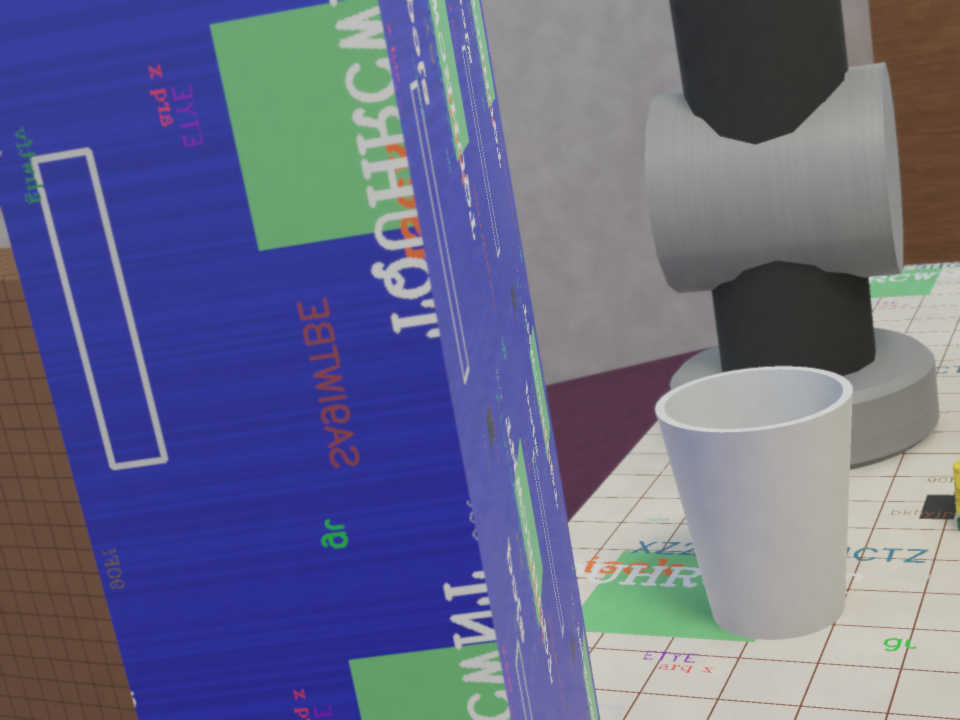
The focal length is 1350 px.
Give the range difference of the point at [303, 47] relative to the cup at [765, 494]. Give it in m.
-0.261
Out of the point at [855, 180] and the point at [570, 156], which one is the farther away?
point at [570, 156]
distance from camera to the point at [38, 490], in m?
1.283
